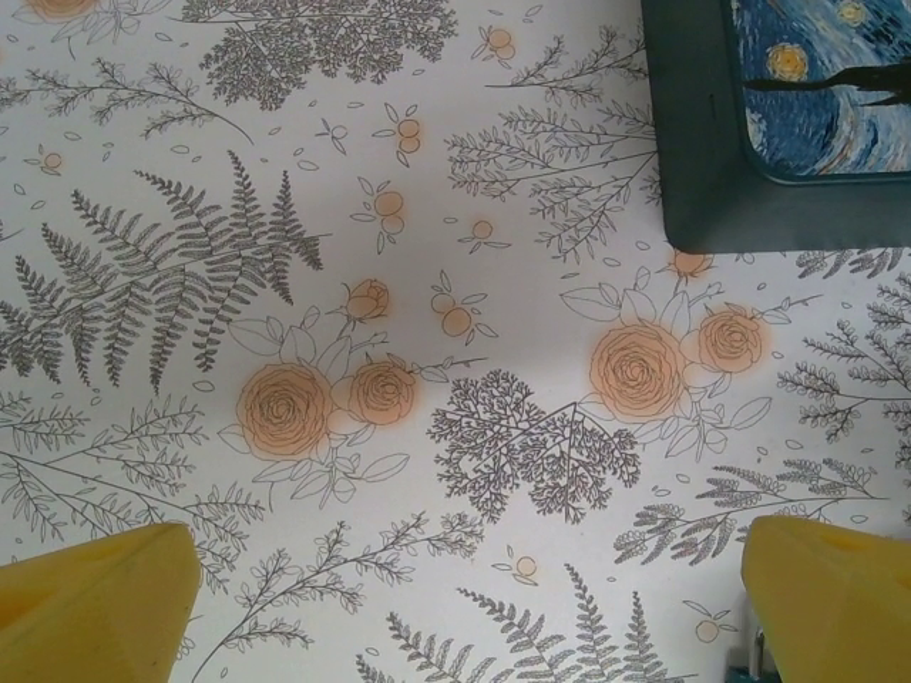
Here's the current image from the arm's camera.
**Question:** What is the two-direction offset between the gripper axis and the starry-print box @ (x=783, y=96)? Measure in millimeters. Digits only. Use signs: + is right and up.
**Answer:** [97, 66]

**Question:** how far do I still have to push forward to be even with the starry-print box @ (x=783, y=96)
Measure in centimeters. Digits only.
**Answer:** 11.5

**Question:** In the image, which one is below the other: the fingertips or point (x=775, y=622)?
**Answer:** point (x=775, y=622)

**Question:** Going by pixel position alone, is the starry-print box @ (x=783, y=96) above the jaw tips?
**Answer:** yes

